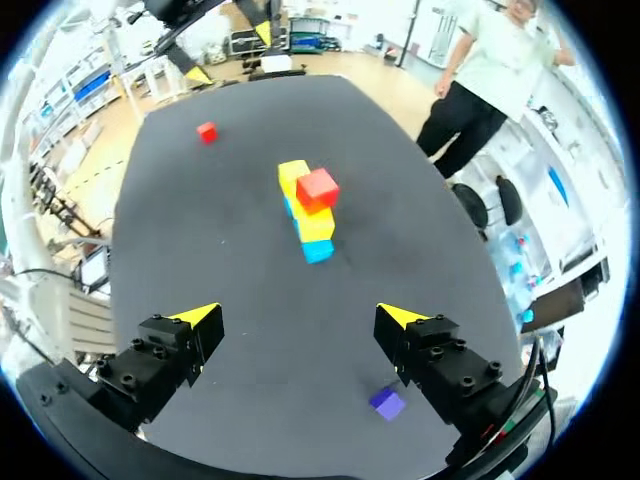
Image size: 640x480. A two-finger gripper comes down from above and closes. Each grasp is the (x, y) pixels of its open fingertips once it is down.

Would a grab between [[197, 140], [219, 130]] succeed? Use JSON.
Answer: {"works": true}

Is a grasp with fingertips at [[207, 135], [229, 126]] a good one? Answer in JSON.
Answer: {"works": false, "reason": "finger_hits_object"}

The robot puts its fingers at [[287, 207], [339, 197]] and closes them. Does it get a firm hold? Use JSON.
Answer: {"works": true}

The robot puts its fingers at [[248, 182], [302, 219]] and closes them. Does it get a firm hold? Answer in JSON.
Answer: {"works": false, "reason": "finger_hits_object"}

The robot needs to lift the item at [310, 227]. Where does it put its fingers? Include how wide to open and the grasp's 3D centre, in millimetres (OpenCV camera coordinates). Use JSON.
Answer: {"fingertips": [[275, 203], [342, 188]], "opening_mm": 75, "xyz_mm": [5, -39, 220]}

